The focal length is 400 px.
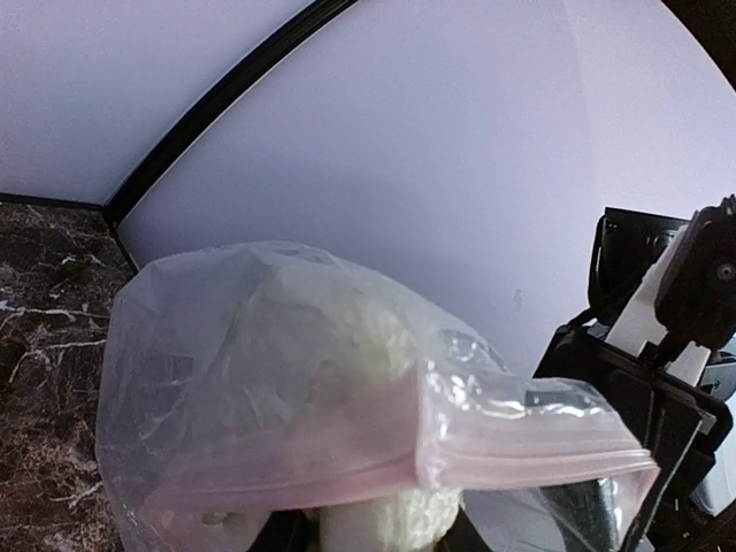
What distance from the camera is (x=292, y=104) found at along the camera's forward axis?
21.13 inches

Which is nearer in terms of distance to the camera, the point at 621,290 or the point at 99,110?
the point at 621,290

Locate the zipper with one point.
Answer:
(516, 444)

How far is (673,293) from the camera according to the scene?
0.110 m

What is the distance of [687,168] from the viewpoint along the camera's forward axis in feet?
1.435

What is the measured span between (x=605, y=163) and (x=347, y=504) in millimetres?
571

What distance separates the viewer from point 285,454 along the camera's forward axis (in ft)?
0.238

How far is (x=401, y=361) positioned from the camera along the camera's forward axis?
7.1cm

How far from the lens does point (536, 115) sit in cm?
48.0

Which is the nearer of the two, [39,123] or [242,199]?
[39,123]

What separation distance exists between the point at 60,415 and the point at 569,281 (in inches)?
24.10

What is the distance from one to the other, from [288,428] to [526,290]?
49.2cm

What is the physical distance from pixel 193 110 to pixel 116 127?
12.7 cm

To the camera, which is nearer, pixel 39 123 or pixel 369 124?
pixel 39 123

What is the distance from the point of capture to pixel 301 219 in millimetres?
545

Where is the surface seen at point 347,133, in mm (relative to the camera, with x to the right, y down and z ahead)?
(-14, -201, 529)

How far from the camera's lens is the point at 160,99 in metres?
0.467

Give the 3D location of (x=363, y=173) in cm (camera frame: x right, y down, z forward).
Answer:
(0.8, -14.3, 52.9)
